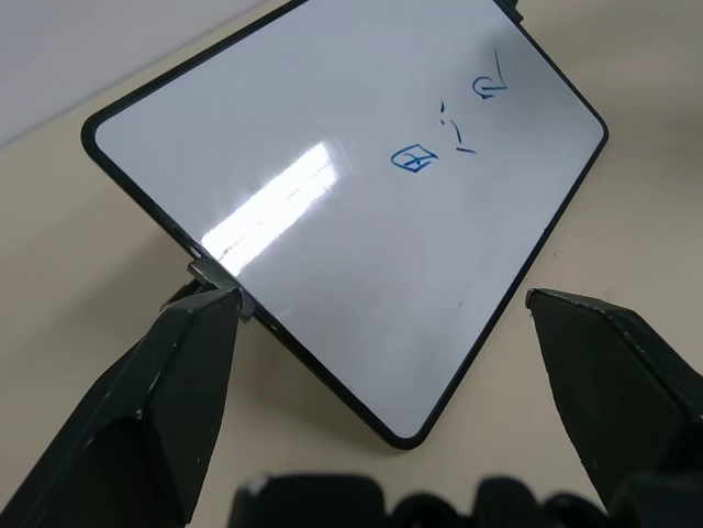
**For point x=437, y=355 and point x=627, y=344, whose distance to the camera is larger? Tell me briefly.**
point x=437, y=355

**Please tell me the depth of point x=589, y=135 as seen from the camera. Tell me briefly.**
30.6 cm, roughly.

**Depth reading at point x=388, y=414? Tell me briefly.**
Close to 19.4 cm.

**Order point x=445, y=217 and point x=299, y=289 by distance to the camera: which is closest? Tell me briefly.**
Point x=299, y=289, I think.

